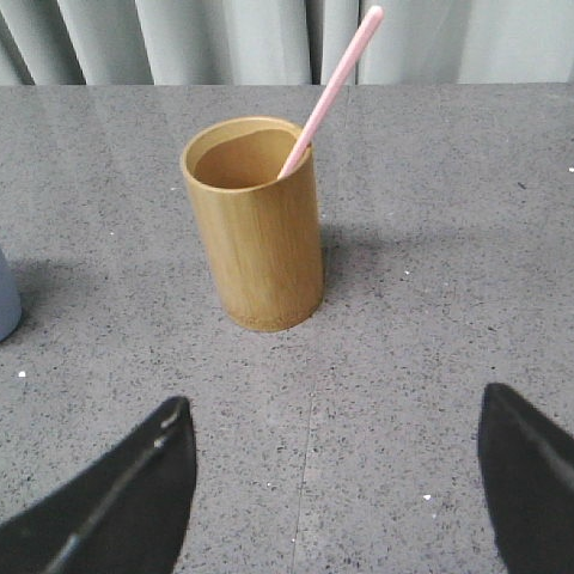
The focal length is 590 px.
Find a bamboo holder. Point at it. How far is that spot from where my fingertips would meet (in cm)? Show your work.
Where the fingertips would meet: at (347, 434), depth ≈ 11.7 cm
Bamboo holder: at (255, 218), depth ≈ 34.5 cm
Forward = object depth - fingertip depth = 34.5 - 11.7 = 22.8 cm
Right of the fingertips ≈ -4.8 cm
Down from the fingertips ≈ -6.4 cm
Distance = sqrt(forward^2 + right^2 + down^2) = sqrt(22.8^2 + (-4.8)^2 + (-6.4)^2) = 24.2 cm
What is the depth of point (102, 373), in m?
0.408
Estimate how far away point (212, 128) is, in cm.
38.0
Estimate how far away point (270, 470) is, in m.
0.352
